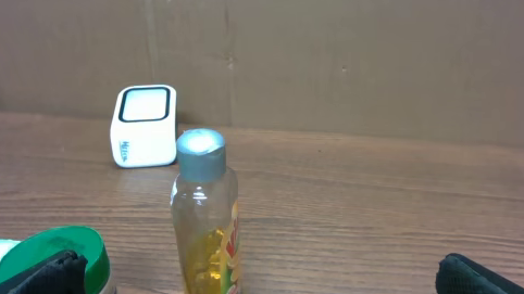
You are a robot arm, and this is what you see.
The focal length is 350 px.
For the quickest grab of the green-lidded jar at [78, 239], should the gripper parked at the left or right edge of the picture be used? Left
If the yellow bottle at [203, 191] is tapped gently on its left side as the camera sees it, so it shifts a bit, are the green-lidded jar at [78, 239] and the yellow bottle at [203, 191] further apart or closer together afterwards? Further apart
